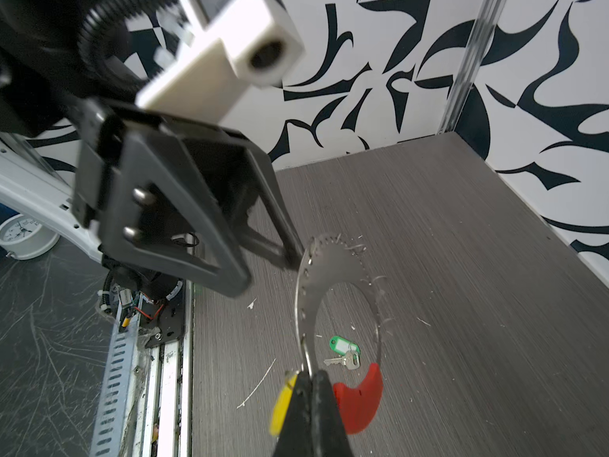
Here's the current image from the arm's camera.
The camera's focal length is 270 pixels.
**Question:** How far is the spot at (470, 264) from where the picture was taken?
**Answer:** Close to 49.2 centimeters.

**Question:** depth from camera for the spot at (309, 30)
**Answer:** It's 54.6 centimeters away.

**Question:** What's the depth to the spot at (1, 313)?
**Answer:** Looks like 48.6 centimeters.

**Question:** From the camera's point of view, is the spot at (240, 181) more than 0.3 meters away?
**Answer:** no

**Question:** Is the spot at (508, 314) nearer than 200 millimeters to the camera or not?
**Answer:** no

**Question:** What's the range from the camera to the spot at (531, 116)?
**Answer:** Approximately 55.6 centimeters.

